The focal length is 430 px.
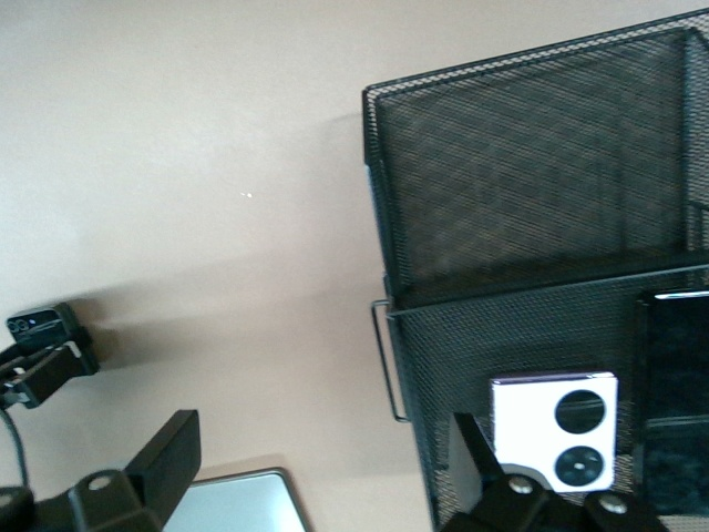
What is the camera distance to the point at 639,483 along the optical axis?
281 mm

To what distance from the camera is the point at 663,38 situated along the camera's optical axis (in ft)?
1.061

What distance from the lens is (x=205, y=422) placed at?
478 millimetres

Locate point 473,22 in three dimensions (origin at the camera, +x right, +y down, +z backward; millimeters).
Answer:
(92, -195, -338)

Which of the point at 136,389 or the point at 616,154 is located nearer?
the point at 616,154

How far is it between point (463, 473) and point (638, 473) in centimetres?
22.9

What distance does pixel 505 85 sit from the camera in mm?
345

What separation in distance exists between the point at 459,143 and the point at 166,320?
33.9 centimetres

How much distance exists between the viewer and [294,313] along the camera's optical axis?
0.427 m

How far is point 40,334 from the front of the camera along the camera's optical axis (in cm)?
43.5

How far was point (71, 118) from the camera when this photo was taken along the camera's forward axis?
1.315ft

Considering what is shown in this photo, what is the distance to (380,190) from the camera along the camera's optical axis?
29.0cm

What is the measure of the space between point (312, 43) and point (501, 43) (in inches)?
6.03

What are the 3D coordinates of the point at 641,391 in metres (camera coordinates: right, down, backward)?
(0.178, 0.077, -0.265)

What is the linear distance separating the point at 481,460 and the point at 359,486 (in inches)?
15.96

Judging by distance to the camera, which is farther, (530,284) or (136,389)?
(136,389)

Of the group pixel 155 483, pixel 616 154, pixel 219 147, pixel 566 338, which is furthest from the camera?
pixel 219 147

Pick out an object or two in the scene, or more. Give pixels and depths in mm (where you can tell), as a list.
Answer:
- squarish lilac-white phone [554, 429]: 273 mm
- black mesh basket [381, 221]
- long black slab phone [675, 388]: 259 mm
